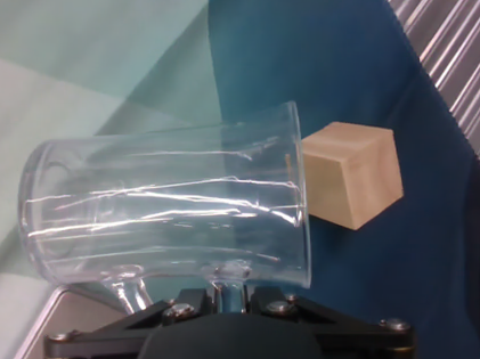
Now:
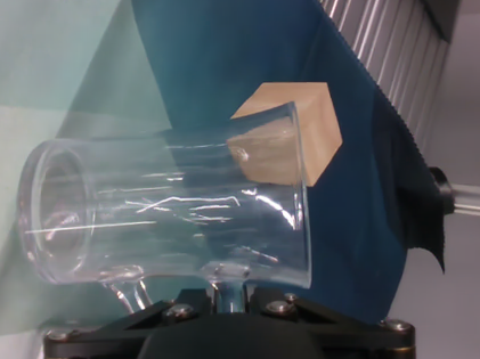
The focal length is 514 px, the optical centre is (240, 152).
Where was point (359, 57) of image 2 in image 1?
[460, 122]
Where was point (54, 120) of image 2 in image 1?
[111, 104]
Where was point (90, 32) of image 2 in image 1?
[162, 36]
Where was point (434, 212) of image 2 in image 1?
out of view
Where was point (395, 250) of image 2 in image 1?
[471, 340]
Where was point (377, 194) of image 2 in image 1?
[458, 273]
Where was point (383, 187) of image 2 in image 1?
[467, 268]
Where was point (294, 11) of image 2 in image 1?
[385, 60]
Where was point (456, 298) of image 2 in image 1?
out of view
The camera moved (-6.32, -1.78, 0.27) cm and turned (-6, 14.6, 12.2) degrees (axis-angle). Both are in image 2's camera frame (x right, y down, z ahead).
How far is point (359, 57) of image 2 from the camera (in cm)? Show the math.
In image 1: (460, 122)
Lens distortion: small
Without the rotation = (460, 122) rotated by (6, -14.6, -12.2) degrees = (304, 41)
Disparity in x = 304 - 359 = -55 px
Pixels from centre = 304 - 240 = 64 px
Depth = (focal length × move right - pixels from centre × move ahead) / disparity = (514 × (-6.32) - 64 × 0.27) / (-55) = (-3248.48 - 17.28) / (-55) = -3265.76 / (-55) = 59.4 cm
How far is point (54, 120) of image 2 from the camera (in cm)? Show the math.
In image 1: (111, 104)
Lens distortion: small
Without the rotation = (111, 104) rotated by (6, -14.6, -12.2) degrees = (-58, 88)
Disparity in x = -58 - 54 = -112 px
Pixels from centre = -58 - 240 = -298 px
Depth = (focal length × move right - pixels from centre × move ahead) / disparity = (514 × (-6.32) - (-298) × 0.27) / (-112) = (-3248.48 - (-80.46)) / (-112) = -3168.02 / (-112) = 28.3 cm
